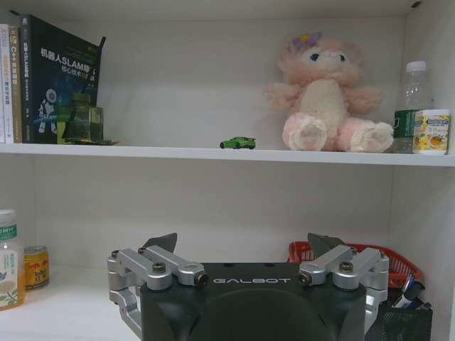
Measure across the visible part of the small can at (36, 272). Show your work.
Real size ≈ 9.7 cm
Opposite edges: (36, 246), (36, 288)
Size in the image = 288 − 246 = 42 px
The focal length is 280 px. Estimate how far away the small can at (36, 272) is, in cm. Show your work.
Distance = focal length × real size / size in the image = 280 × 9.7 / 42 = 64.7 cm
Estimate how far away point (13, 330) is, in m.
0.515
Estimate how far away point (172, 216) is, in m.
0.753
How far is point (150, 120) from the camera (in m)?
0.736
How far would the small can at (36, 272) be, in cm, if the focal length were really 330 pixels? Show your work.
Distance = focal length × real size / size in the image = 330 × 9.7 / 42 = 76.2 cm
